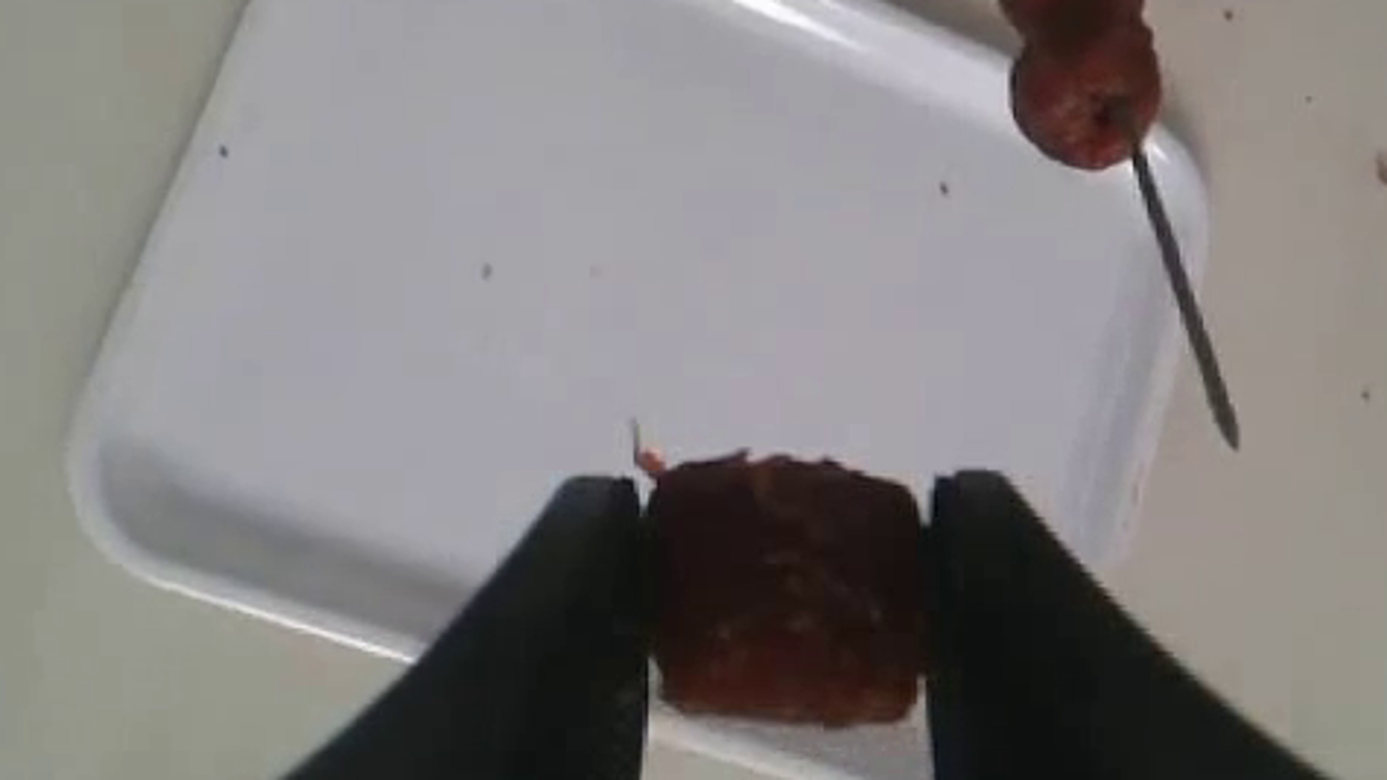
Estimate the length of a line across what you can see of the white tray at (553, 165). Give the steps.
Real size ≈ 26.1 cm
Opposite edges: (189, 148), (1114, 548)
Size in the image = √((1114 - 189)² + (548 - 148)²) = 1008 px
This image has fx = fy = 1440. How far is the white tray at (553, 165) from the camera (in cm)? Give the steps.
Distance = focal length · real size / size in the image = 1440 · 26.1 / 1008 = 37.3 cm
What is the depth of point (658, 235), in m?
0.376
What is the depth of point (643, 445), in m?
0.368
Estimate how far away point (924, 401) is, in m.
0.388
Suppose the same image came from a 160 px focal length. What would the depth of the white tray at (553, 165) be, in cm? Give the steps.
Distance = focal length · real size / size in the image = 160 · 26.1 / 1008 = 4.1 cm
